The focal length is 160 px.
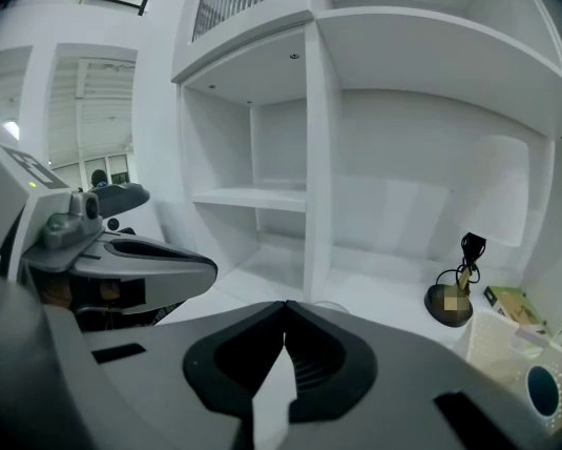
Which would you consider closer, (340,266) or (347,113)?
(347,113)

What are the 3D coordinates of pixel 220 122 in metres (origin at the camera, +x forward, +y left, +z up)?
(0.340, 0.152, 0.251)

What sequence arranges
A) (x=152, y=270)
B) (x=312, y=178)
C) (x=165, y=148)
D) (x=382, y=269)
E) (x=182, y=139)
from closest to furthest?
(x=152, y=270) → (x=312, y=178) → (x=182, y=139) → (x=382, y=269) → (x=165, y=148)

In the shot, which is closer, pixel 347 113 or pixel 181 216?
pixel 347 113

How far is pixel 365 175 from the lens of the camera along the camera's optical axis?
1.213ft

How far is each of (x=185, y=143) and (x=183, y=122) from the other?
0.044 meters

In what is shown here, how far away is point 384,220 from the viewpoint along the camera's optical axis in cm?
37.9

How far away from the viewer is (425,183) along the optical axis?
300 millimetres

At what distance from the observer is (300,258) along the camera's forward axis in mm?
505

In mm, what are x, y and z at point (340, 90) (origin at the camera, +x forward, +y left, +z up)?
(295, -138, 319)

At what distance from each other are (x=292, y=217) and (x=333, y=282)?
0.760ft

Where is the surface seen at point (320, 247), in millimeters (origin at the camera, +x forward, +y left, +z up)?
(260, -67, -38)

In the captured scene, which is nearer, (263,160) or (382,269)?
(382,269)

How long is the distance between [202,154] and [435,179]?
55.9cm

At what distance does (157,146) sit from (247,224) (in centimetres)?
84.1

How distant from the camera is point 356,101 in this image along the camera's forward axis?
0.312 m

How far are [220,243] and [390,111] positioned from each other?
0.548 m

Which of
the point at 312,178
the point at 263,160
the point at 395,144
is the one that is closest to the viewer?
the point at 312,178

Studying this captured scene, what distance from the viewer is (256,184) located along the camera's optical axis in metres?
0.450

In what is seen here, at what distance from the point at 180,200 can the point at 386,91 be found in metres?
0.956

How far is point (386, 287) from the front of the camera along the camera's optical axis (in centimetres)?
35.6

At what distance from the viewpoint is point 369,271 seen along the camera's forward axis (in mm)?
414

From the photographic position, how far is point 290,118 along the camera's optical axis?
0.394 meters
